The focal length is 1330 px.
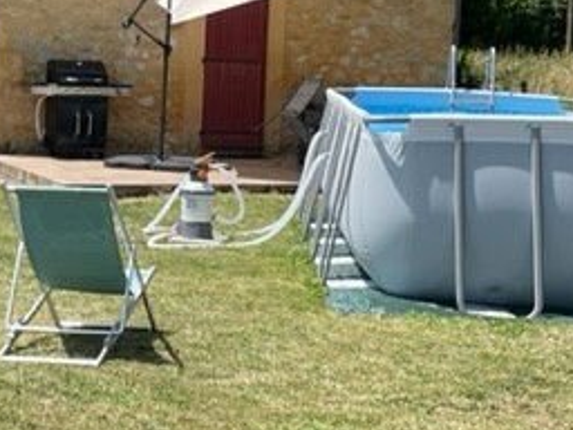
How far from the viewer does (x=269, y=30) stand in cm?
1749

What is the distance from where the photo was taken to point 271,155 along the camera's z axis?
17.8 m

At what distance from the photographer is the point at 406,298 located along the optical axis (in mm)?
8947

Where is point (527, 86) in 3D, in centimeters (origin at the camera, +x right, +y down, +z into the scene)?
(415, -223, 2312)

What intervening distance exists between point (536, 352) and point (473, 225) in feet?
4.42

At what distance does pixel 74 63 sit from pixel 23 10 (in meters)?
0.88

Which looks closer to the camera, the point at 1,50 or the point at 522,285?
the point at 522,285

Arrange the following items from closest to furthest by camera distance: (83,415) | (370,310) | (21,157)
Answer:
(83,415)
(370,310)
(21,157)

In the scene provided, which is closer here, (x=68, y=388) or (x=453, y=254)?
(x=68, y=388)

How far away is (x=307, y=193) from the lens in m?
11.3

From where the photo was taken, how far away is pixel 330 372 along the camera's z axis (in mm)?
6870

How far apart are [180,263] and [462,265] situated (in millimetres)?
2166

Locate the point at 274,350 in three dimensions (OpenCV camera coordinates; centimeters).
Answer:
(-7, 72, 727)

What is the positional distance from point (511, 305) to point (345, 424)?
315cm

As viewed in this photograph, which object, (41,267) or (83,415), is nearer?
(83,415)

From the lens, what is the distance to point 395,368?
705cm

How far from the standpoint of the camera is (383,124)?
10179mm

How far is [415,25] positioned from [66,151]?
5.38 meters

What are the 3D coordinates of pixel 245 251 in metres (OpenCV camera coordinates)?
(-0.33, 0.29, 10.48)

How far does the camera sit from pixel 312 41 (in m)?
17.7

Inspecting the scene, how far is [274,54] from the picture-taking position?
17534 mm

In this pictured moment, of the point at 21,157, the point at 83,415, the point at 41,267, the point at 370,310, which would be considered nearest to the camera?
the point at 83,415

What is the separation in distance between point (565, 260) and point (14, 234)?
4.52 meters
